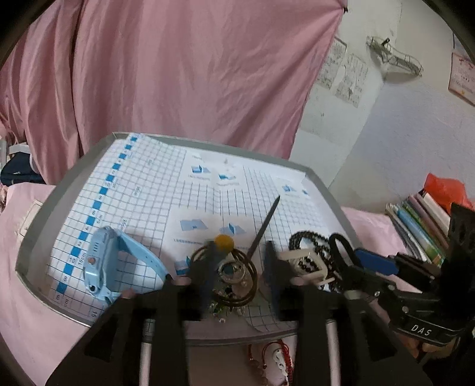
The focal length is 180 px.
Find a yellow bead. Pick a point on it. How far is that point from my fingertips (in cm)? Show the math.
Where the fingertips would meet: at (238, 247), depth: about 13.1 cm
Yellow bead: at (225, 243), depth: about 14.8 cm
Forward = object depth - fingertip depth = 14.8 - 13.1 = 1.7 cm
Right of the fingertips: about -1.1 cm
Down from the fingertips: about 0.1 cm
Straight-line distance = sqrt(forward^2 + right^2 + down^2) = sqrt(1.7^2 + (-1.1)^2 + 0.1^2) = 2.0 cm
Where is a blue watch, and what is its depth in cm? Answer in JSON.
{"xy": [106, 243], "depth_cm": 9.5}
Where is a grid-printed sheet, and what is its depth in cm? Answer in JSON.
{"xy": [172, 197], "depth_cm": 19.9}
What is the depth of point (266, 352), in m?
0.106
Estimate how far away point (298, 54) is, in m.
0.478
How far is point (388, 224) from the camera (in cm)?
32.6
